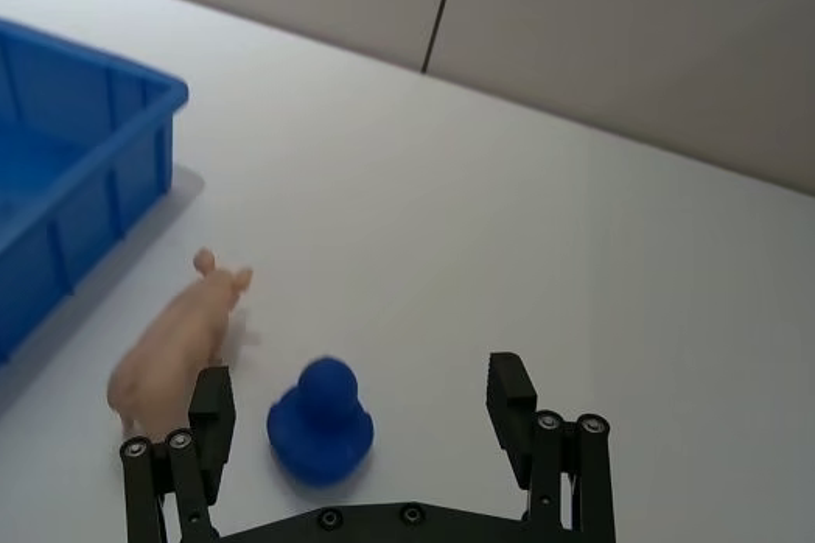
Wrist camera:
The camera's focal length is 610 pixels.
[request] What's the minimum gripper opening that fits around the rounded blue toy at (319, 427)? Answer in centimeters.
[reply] Approximately 4.3 cm.
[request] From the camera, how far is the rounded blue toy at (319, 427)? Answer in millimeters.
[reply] Approximately 258 mm.
